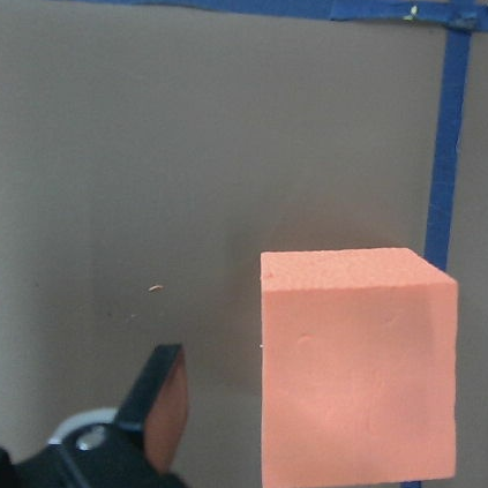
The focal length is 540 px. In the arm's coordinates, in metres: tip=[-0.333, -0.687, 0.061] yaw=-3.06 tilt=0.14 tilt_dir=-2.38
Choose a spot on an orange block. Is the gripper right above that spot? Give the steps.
Orange block: pixel (358, 370)
Spot straight below the gripper: (345, 359)
Offset right in the image ≈ 0.003 m
Offset up in the image ≈ -0.003 m
Image right, in the arm's axes = (cos(yaw), sin(yaw)) = (cos(-3.06), sin(-3.06)) = (-0.997, -0.082)
Image up, in the arm's axes = (-sin(yaw), cos(yaw)) = (0.082, -0.997)
Move = offset right × image right + offset up × image up = 0.003 × (-0.997, -0.082) + (-0.003) × (0.082, -0.997) = (-0.003, 0.003) m
Target = tip + move = (-0.333, -0.687) + (-0.003, 0.003) = (-0.336, -0.684) m
Distance to move = √((-0.003)² + 0.003²) = 0.004 m
Lined up (within 0.02 m)? 0.004 < 0.02, so yes
